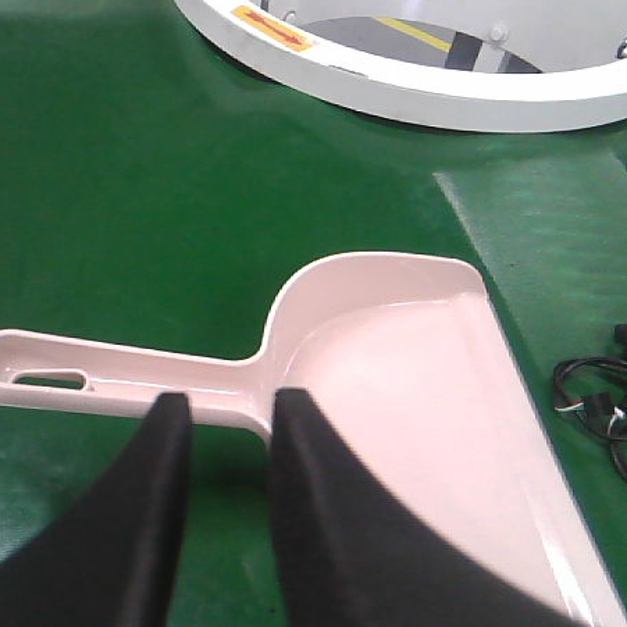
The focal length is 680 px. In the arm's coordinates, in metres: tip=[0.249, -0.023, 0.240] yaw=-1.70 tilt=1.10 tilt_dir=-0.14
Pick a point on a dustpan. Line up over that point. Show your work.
Dustpan: at (406, 364)
Spot straight below the gripper: below the picture
Gap right in the picture: about 0.110 m
Gap up in the picture: about 0.161 m
Picture right, in the arm's axes = (cos(yaw), sin(yaw)) = (cos(-1.70), sin(-1.70)) = (-0.129, -0.992)
Picture up, in the arm's axes = (-sin(yaw), cos(yaw)) = (0.992, -0.129)
Move = gap right * picture right + gap up * picture up = 0.110 * (-0.129, -0.992) + 0.161 * (0.992, -0.129) = (0.146, -0.130) m
Goal = tip + move = (0.249, -0.023) + (0.146, -0.130) = (0.395, -0.153) m
Distance to move = sqrt(0.146^2 + (-0.130)^2) = 0.195 m
Lined up before moving (within 0.02 m)? 0.195 >= 0.02, so no
